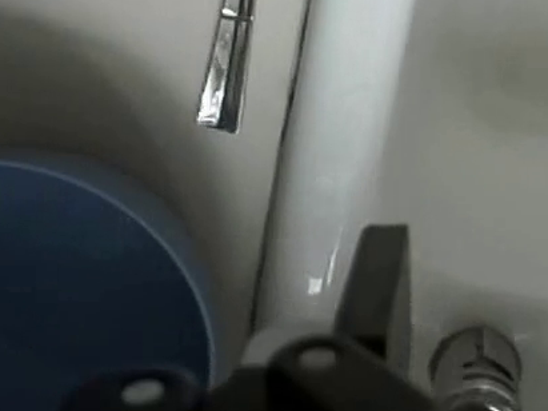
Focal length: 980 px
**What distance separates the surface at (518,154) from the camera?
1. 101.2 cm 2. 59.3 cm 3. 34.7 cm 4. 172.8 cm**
2

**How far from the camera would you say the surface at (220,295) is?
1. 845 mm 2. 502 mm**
2

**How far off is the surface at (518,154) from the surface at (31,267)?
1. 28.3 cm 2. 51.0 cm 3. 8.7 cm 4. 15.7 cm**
1

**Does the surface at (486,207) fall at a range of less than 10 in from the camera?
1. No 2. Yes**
1

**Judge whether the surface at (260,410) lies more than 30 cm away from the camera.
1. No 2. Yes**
1

